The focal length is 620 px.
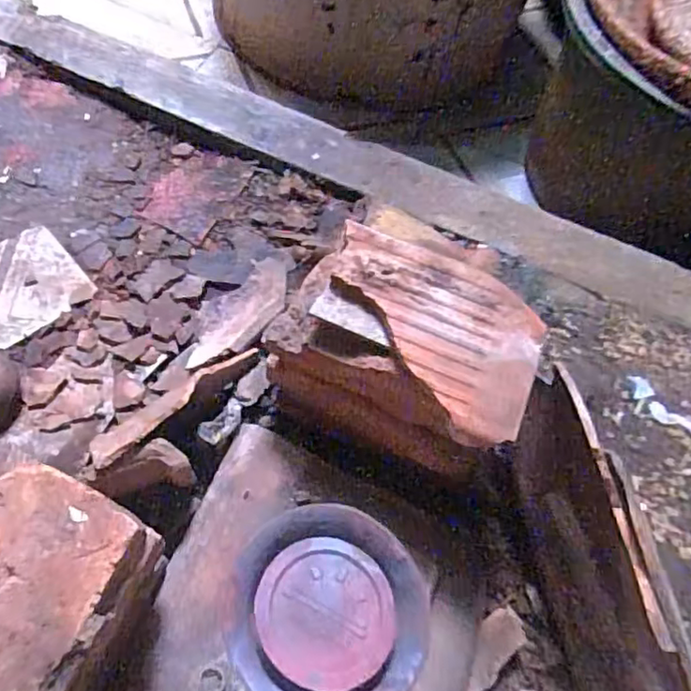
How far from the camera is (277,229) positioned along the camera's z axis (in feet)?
2.473

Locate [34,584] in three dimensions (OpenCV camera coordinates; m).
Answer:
(-0.191, 0.146, 0.360)

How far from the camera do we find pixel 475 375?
46.8cm

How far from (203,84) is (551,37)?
2.134ft

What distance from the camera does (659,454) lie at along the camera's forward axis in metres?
0.661

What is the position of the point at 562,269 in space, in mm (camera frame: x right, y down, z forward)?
(250, -90, 759)

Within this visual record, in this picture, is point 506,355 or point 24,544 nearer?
point 24,544

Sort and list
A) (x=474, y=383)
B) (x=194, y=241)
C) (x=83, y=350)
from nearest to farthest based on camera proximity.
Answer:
1. (x=474, y=383)
2. (x=83, y=350)
3. (x=194, y=241)

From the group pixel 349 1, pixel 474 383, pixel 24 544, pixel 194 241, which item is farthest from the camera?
pixel 349 1

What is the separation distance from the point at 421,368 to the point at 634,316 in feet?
1.282

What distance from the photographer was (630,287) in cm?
75.8

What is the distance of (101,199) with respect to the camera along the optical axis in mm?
767

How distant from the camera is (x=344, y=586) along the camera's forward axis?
1.362 feet

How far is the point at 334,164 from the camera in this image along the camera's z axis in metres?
0.794

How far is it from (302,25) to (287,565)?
0.887 meters

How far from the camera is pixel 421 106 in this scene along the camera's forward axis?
109.6cm

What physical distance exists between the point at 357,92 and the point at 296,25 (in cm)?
15.4

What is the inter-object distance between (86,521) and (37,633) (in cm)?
6.8

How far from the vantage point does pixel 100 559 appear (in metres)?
0.373

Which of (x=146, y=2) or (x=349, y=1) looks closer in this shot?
(x=349, y=1)

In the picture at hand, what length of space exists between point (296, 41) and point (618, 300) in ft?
2.176

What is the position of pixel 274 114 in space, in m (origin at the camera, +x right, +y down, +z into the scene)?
(-0.096, -0.307, 0.805)

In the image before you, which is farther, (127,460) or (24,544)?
(127,460)
